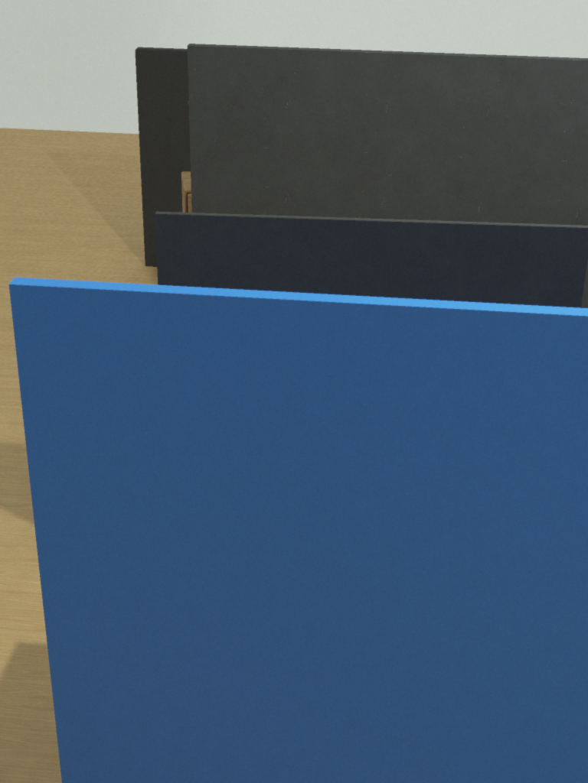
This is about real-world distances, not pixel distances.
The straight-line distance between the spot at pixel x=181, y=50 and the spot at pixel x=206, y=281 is 2.8 m.
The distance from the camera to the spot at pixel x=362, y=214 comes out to 2.3 m.
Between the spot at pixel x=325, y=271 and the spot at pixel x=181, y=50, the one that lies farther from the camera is the spot at pixel x=181, y=50.
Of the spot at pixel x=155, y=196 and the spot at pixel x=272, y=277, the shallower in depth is the spot at pixel x=272, y=277.
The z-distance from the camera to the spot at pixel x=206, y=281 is 1.7 m.
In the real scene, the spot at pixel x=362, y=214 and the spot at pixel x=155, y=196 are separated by 2.4 m, point to point.
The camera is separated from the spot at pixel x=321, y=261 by 1.6 m.
